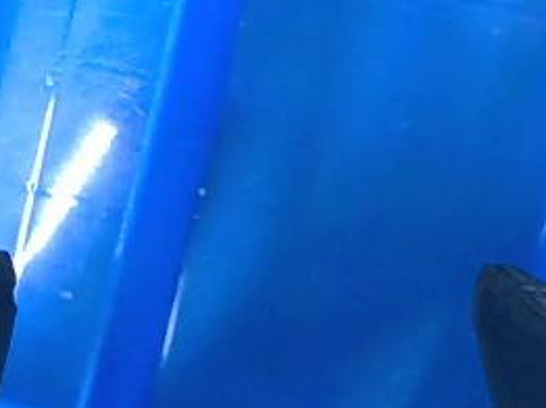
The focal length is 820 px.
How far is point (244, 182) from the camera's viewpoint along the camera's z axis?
0.195m

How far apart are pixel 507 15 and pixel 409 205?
0.048 m

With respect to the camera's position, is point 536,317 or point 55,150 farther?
point 55,150

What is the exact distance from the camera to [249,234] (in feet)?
0.644

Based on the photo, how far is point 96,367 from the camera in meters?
0.173

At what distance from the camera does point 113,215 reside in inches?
7.76

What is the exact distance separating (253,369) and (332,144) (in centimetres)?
5.8

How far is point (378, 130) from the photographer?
191mm

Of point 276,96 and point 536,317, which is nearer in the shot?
point 536,317

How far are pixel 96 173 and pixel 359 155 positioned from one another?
0.208 ft

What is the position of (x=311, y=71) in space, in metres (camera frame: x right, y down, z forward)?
(0.009, -0.031, 0.192)

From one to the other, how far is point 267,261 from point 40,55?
0.246ft

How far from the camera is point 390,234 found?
0.192 m

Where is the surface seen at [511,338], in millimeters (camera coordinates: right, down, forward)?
(37, 21, 129)

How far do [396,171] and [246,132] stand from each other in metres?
0.036

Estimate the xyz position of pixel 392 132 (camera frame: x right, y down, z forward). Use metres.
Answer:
(0.028, -0.017, 0.191)

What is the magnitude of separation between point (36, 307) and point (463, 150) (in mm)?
110

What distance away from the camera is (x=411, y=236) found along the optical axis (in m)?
0.191

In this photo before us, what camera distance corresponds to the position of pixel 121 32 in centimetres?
19.4

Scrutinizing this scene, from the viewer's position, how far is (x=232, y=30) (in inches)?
7.45
